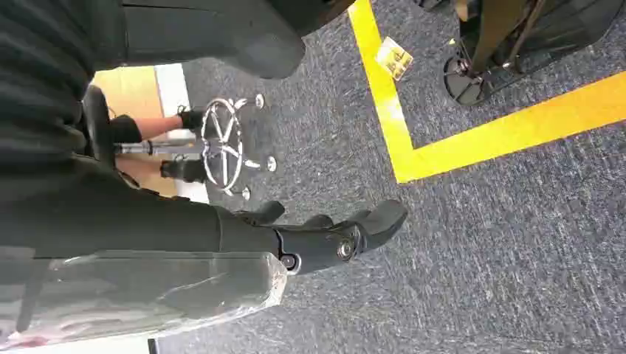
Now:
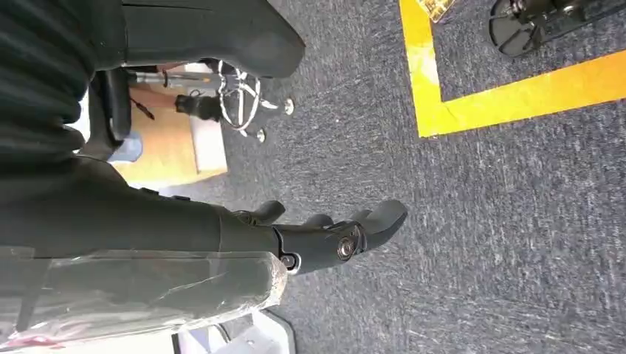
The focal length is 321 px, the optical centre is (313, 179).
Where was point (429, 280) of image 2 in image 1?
[426, 324]
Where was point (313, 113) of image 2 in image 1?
[295, 169]
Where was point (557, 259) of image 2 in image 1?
[544, 290]
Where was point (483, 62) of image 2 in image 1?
[444, 112]
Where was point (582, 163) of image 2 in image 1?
[546, 195]
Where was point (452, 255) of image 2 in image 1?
[444, 296]
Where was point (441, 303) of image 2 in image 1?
[441, 348]
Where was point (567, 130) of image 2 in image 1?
[528, 166]
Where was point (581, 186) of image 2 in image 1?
[550, 217]
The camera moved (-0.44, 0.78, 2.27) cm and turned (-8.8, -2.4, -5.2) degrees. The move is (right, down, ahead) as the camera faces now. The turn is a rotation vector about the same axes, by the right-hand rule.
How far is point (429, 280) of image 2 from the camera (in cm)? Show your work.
Same point in image 1: (426, 324)
Lens distortion: small
Corrected for the turn = (426, 324) rotated by (8.8, 2.4, 5.2) degrees = (423, 279)
Parallax in x = 423 - 429 = -6 px, too small to triangulate
Depth by eye ~ 72.2 cm
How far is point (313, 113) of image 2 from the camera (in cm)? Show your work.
Same point in image 1: (295, 169)
Lens distortion: small
Corrected for the turn = (295, 169) rotated by (8.8, 2.4, 5.2) degrees = (312, 118)
Parallax in y = 118 - 113 = 5 px, too small to triangulate
Depth by eye ~ 92.5 cm
